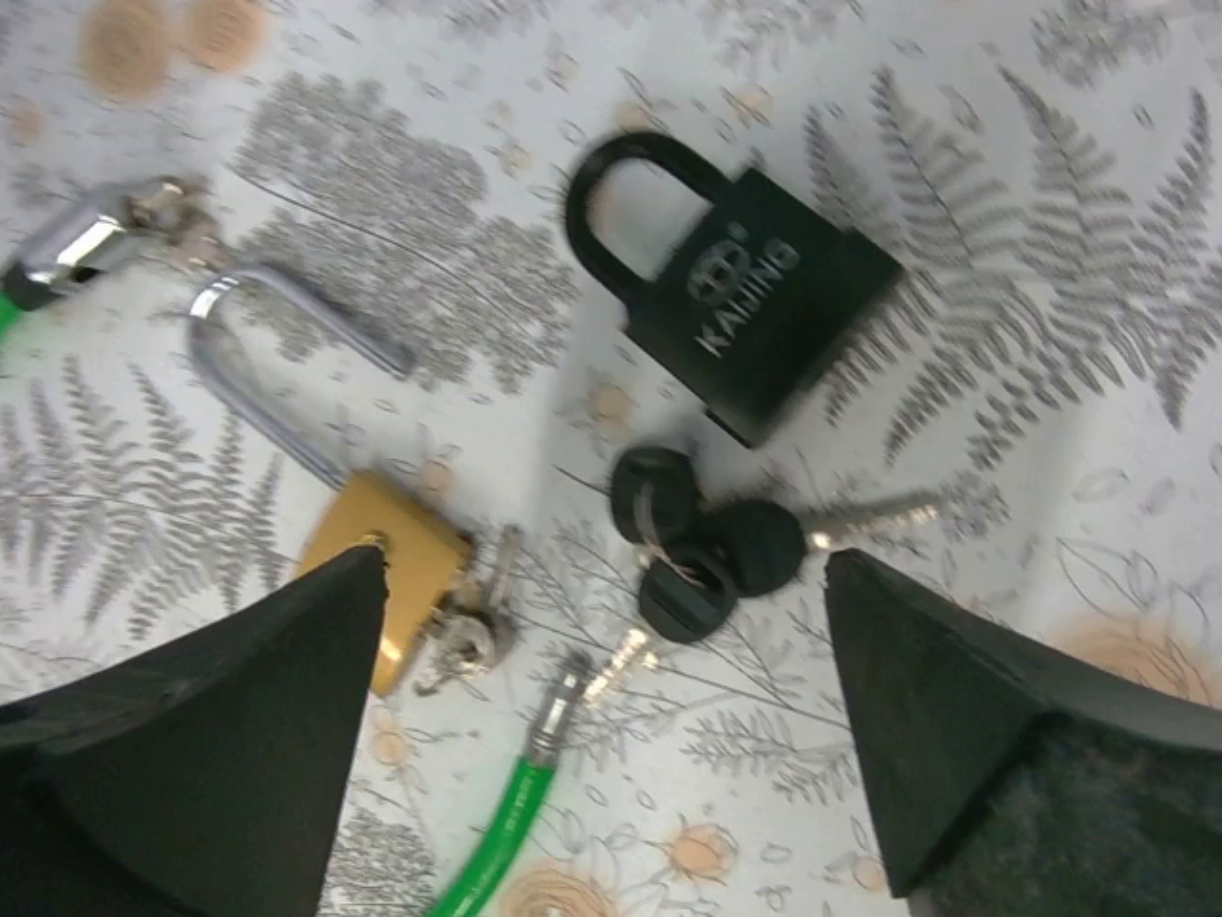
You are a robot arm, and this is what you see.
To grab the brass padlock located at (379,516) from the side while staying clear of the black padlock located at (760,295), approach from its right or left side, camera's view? Left
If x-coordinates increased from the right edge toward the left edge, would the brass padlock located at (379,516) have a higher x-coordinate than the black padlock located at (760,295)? Yes
